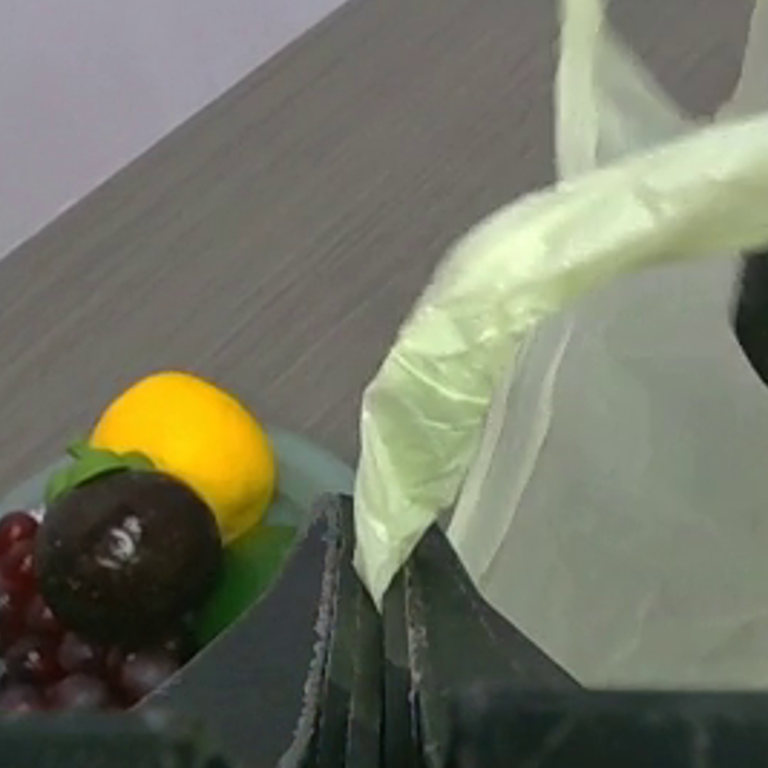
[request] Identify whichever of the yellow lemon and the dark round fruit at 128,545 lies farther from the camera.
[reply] The yellow lemon, by depth.
